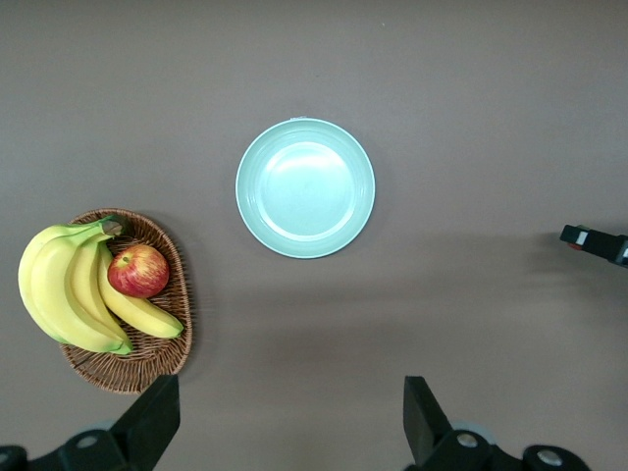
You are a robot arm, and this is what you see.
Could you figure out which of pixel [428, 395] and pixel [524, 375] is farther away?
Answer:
Pixel [524, 375]
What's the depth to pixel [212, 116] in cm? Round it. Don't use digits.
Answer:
Fifty-six centimetres
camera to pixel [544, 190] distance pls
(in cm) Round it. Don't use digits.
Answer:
Fifty-five centimetres
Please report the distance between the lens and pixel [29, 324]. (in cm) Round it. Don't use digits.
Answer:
Sixty centimetres
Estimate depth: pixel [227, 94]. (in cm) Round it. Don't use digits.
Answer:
Fifty-five centimetres
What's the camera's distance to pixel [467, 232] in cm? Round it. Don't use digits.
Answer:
Fifty-six centimetres
